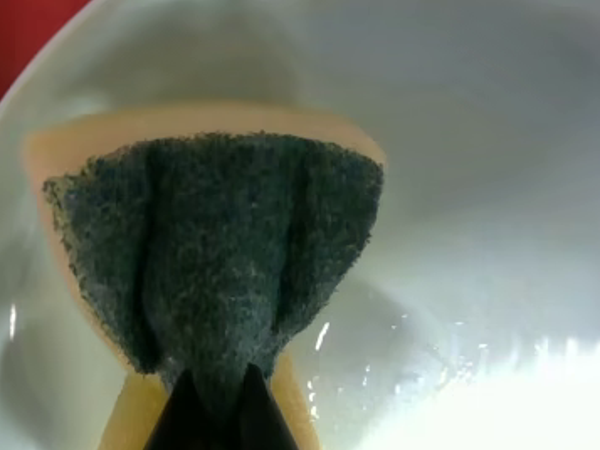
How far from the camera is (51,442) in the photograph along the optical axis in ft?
0.381

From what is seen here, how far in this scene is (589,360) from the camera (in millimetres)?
140

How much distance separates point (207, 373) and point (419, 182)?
0.207ft

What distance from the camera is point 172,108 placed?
104mm

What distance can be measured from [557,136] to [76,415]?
0.122m

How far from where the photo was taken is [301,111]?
0.112 meters

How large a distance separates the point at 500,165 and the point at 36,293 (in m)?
0.103

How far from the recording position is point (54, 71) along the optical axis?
0.319 ft

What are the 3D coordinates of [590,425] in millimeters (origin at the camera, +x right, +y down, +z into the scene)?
(70, 49, 145)

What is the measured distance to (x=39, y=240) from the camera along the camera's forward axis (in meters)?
0.107

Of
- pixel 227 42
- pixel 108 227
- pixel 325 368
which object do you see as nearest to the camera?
pixel 108 227

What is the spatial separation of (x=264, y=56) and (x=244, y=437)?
7.2 centimetres

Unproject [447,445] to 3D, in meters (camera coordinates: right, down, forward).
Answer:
(0.035, 0.053, 0.139)

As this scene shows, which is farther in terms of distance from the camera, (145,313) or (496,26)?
(496,26)

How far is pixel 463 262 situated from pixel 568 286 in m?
0.026

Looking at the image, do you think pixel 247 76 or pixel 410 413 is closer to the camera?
pixel 247 76

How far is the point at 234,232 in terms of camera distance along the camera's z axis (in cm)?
8.7

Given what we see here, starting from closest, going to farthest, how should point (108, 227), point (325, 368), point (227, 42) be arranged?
point (108, 227) < point (227, 42) < point (325, 368)

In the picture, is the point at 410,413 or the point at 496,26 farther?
the point at 410,413

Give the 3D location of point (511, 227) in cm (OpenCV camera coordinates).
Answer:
(4.6, 0.0, 12.9)

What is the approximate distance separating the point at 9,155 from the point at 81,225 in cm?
3.0

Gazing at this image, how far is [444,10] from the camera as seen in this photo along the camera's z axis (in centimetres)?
11.2

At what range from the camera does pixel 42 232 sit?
106mm
